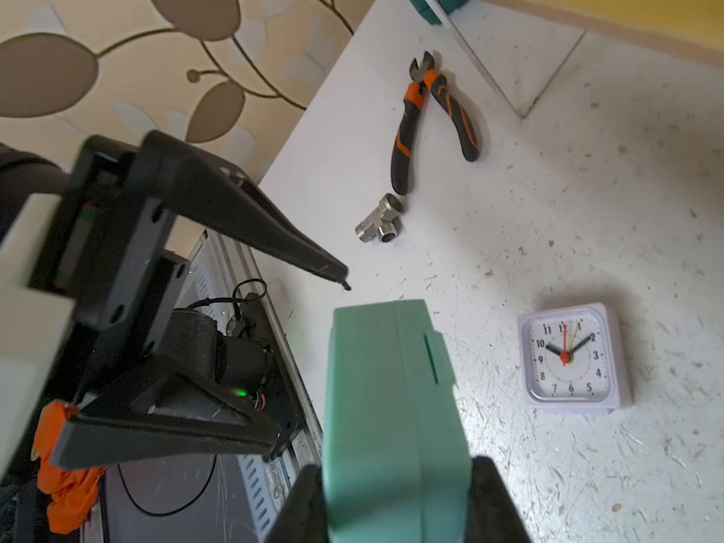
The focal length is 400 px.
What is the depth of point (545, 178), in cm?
32.4
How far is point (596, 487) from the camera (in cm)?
25.4
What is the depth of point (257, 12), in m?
0.552
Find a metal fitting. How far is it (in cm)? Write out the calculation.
Location: (378, 227)
Edge pixels: (366, 242), (401, 203)
Size in the image = √((401 − 366)² + (242 − 203)²) = 52 px
Physical size ≈ 5.3 cm
Distance from the camera = focal length × physical size ÷ size in the image = 400 × 5.3 ÷ 52 = 40.8 cm
